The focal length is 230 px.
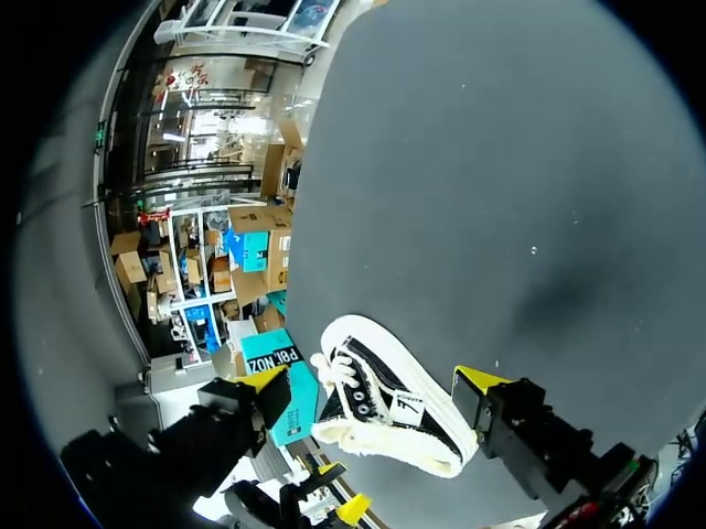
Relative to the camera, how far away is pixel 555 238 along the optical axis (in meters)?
0.128

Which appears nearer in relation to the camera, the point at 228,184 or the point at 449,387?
the point at 449,387

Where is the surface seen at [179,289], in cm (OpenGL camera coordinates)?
(-216.7, -9.6, -201.7)

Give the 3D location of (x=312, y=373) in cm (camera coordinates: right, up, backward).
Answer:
(-13.9, -23.1, -54.0)

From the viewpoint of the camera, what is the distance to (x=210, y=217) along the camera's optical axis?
1.944 m

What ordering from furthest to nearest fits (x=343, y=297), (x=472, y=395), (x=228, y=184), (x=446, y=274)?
(x=228, y=184) > (x=343, y=297) > (x=446, y=274) > (x=472, y=395)

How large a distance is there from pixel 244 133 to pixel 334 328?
17.032 ft

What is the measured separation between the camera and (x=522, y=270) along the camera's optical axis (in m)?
0.154

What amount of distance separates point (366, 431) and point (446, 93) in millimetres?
344

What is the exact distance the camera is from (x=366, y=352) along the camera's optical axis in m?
0.269

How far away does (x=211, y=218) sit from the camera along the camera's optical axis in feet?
6.425

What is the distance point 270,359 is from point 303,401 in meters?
0.139

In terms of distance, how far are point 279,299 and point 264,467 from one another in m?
2.205

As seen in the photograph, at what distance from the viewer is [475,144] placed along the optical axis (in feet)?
0.531

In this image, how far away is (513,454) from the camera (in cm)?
4.5

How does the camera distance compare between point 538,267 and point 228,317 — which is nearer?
point 538,267

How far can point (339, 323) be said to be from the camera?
313 millimetres

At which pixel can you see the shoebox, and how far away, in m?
(296,409), 0.523 m
